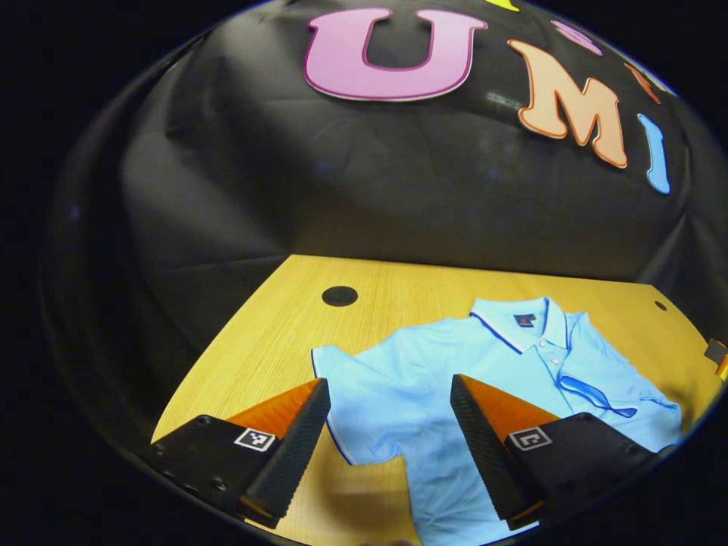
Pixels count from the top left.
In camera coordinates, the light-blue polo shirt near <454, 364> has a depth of 22.6 cm.
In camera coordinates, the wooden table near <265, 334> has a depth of 26.9 cm.
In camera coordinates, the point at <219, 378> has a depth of 20.1 cm.
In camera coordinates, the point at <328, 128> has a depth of 33.2 cm.
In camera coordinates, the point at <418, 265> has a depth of 43.5 cm.
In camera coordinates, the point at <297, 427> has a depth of 8.6 cm.
